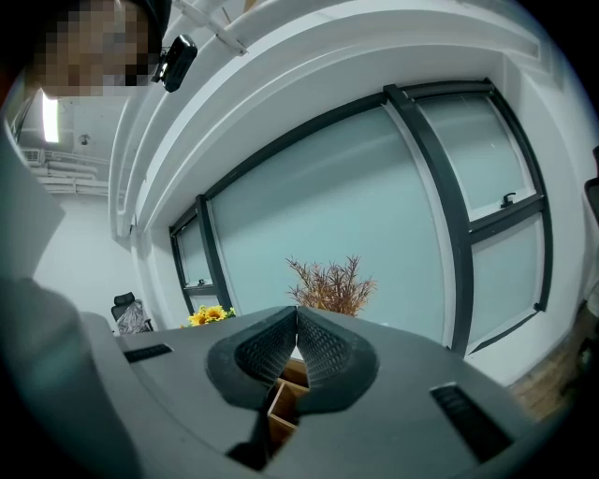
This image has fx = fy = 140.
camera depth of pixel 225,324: 7.4 cm.
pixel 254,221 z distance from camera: 97.7 cm.
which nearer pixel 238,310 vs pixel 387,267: Pixel 387,267.
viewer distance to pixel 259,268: 98.6 cm.
